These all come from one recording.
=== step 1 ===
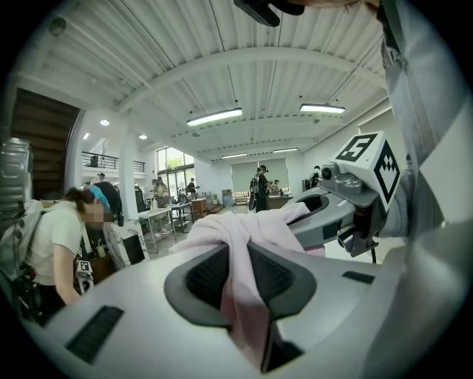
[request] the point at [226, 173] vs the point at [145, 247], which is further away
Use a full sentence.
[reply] Of the point at [226, 173] and the point at [145, 247], the camera is farther from the point at [226, 173].
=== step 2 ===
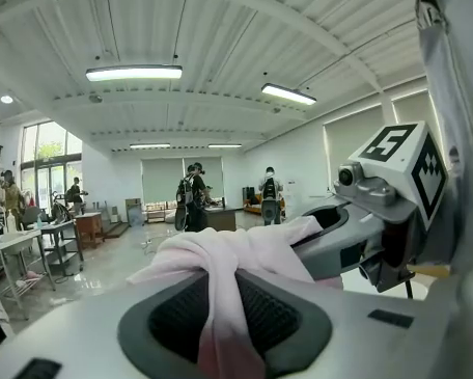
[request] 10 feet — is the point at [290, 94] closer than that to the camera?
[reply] Yes.
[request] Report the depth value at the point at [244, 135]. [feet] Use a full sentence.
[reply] The camera is separated from the point at [244, 135] by 15.7 feet.
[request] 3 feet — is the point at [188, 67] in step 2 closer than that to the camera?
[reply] No.
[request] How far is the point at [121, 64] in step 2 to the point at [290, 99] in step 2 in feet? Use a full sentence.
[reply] The segment joining the point at [121, 64] in step 2 and the point at [290, 99] in step 2 has a length of 10.4 feet.
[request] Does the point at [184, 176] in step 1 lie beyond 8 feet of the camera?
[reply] Yes.
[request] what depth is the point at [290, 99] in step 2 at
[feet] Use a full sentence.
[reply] The point at [290, 99] in step 2 lies at roughly 10.2 feet from the camera.
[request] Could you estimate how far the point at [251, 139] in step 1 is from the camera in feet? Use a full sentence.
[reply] The range from the camera to the point at [251, 139] in step 1 is 13.6 feet.
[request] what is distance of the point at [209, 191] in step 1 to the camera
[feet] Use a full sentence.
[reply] Relative to the camera, the point at [209, 191] in step 1 sits at a depth of 16.6 feet.
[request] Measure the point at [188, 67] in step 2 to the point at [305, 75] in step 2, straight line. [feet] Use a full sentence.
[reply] The real-world distance between the point at [188, 67] in step 2 and the point at [305, 75] in step 2 is approximately 6.3 feet.
